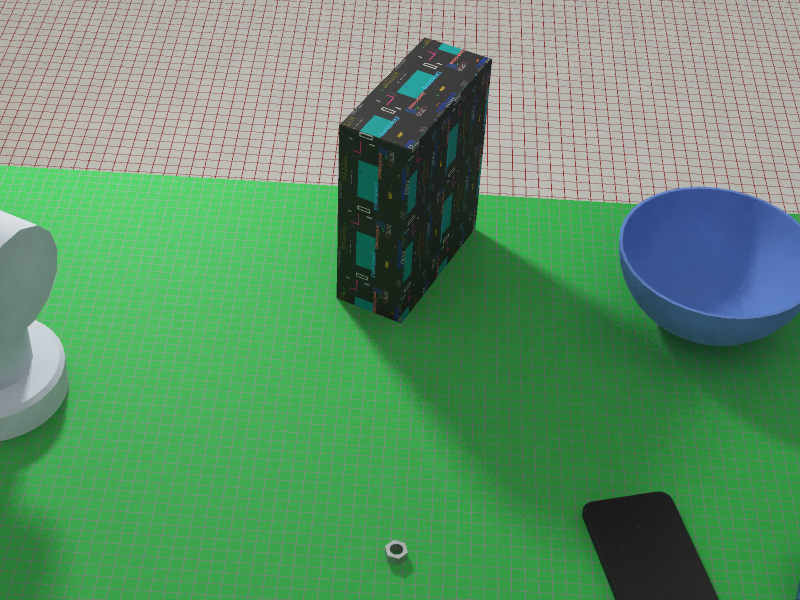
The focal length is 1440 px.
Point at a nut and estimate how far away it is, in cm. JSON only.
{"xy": [396, 547], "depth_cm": 111.5}
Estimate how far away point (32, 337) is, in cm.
122.3
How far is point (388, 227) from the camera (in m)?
1.236
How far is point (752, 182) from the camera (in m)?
2.665
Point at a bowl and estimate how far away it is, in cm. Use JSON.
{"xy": [712, 264], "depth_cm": 136.3}
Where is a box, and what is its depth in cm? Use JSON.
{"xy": [410, 177], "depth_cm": 119.1}
